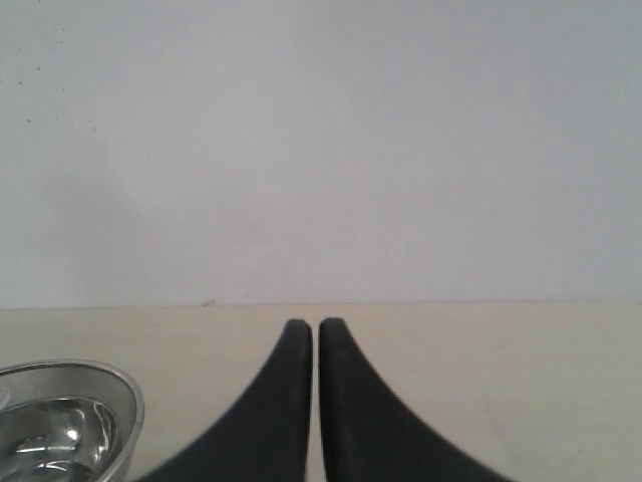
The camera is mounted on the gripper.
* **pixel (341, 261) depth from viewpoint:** 686 mm.
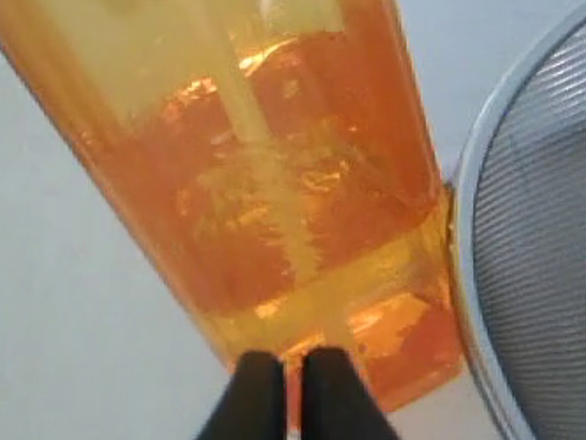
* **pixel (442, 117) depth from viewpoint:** 341 mm.
